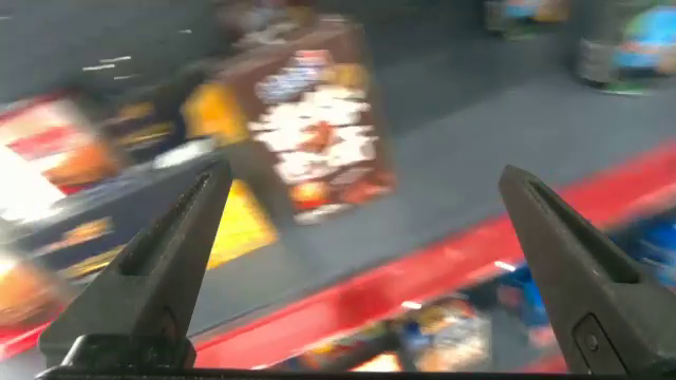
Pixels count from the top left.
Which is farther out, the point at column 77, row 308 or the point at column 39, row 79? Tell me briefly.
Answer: The point at column 39, row 79 is farther.
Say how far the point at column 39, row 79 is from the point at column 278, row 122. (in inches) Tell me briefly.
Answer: ~13.4 inches
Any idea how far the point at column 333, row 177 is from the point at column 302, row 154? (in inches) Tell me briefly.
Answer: approx 1.4 inches
